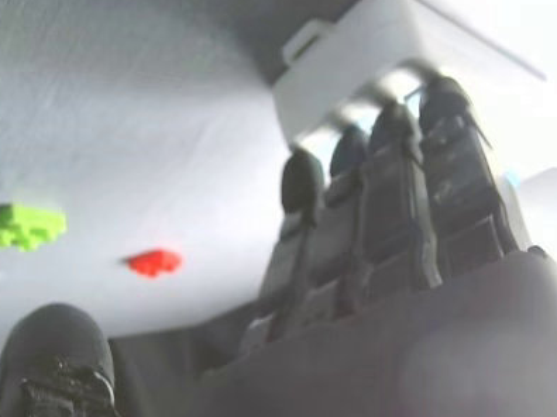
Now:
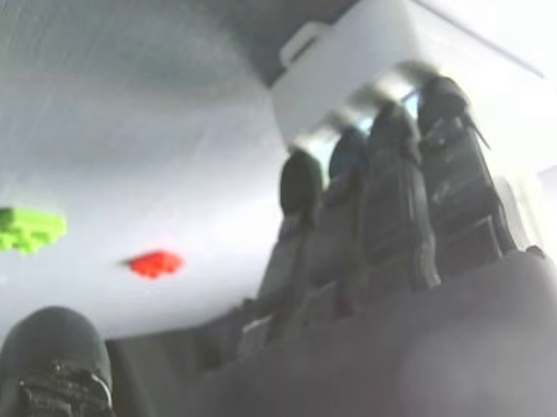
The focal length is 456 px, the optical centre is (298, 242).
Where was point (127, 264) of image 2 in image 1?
[127, 262]
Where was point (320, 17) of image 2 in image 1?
[323, 15]
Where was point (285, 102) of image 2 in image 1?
[287, 100]
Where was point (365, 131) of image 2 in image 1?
[367, 130]
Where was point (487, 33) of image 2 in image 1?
[489, 33]
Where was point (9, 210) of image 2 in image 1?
[8, 207]
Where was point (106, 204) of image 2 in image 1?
[106, 202]
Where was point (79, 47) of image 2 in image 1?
[82, 43]
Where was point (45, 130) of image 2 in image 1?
[46, 126]
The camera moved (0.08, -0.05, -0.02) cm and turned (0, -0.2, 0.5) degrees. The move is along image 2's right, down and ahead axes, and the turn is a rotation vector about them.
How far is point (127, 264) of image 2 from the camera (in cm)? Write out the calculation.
In image 1: (127, 262)
Lens distortion: small
Without the rotation = (127, 262) rotated by (0, 0.2, -0.5) degrees = (129, 263)
Disparity in x = 129 - 127 = 2 px, too small to triangulate
Depth by eye ≈ 37.0 cm
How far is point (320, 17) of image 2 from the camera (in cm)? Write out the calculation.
In image 1: (323, 15)
Lens distortion: small
Without the rotation = (323, 15) rotated by (0, 0.2, -0.5) degrees = (323, 15)
Disparity in x = 323 - 320 = 3 px, too small to triangulate
Depth by eye ≈ 16.0 cm
